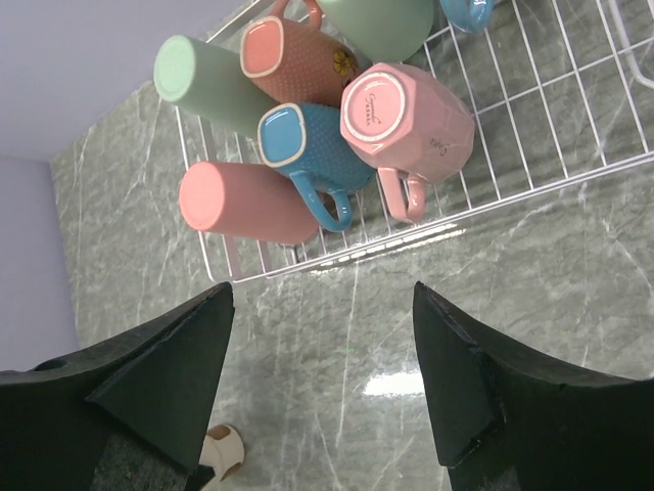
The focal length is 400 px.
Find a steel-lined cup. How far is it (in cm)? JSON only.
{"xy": [200, 79], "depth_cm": 35.7}
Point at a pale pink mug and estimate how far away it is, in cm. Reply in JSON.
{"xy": [405, 123], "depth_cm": 26.5}
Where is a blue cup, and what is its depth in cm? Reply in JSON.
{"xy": [302, 145], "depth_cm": 31.9}
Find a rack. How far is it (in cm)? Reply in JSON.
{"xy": [553, 133], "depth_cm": 35.5}
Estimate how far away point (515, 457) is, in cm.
6.4
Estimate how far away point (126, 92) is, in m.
0.70
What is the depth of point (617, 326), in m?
0.34
